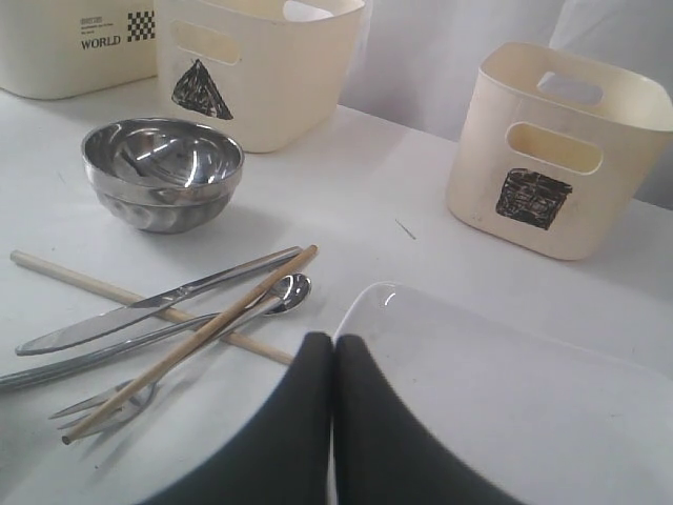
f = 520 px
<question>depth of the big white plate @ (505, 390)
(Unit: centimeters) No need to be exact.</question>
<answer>About 35 cm.</answer>
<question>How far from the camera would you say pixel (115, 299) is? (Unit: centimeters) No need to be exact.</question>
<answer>Somewhere near 36 cm.</answer>
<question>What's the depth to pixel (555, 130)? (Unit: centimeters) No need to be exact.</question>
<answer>41 cm from the camera.</answer>
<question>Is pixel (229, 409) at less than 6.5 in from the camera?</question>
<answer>no</answer>
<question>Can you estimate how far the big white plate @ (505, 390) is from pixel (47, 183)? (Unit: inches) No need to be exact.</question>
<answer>About 16 in, straight-line.</answer>
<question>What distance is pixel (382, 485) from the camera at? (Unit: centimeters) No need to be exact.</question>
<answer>Roughly 6 cm from the viewpoint.</answer>
